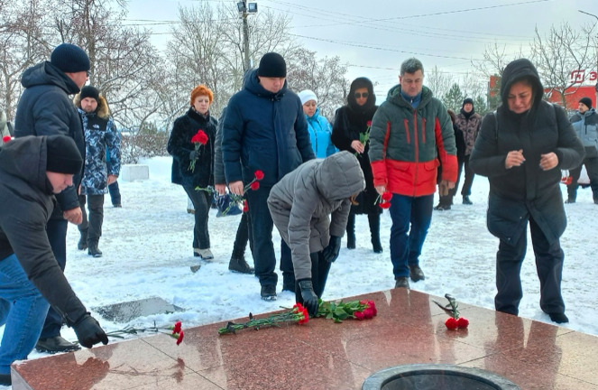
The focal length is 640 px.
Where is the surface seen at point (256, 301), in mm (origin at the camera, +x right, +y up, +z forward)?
(-329, -823, 4949)

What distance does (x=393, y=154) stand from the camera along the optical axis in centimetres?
543

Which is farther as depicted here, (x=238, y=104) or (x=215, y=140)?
(x=215, y=140)

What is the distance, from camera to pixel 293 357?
2.89 meters

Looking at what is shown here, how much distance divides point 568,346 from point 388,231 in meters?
5.49

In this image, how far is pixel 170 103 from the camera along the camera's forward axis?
28922 millimetres

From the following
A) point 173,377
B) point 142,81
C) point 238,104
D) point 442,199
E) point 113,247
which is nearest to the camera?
point 173,377

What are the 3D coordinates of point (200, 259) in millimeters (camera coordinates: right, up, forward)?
(-1043, -684, 6758)

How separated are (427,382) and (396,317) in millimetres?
955

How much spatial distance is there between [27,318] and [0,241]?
1.35 feet

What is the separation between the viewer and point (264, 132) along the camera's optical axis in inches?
195

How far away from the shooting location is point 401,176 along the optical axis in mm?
5328

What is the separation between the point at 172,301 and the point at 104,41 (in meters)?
13.9

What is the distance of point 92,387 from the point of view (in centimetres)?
255

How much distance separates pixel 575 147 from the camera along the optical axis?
4230 mm

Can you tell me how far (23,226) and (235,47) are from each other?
1360 inches

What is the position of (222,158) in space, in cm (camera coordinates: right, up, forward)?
(-65, 31, 539)

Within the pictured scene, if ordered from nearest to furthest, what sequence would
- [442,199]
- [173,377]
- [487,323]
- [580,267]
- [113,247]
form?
[173,377] < [487,323] < [580,267] < [113,247] < [442,199]

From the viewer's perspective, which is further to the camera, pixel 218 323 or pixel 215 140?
pixel 215 140

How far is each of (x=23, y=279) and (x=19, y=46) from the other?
1775 centimetres

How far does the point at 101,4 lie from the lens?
1714cm

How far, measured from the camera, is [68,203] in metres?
3.70

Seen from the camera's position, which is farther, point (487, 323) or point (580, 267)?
point (580, 267)
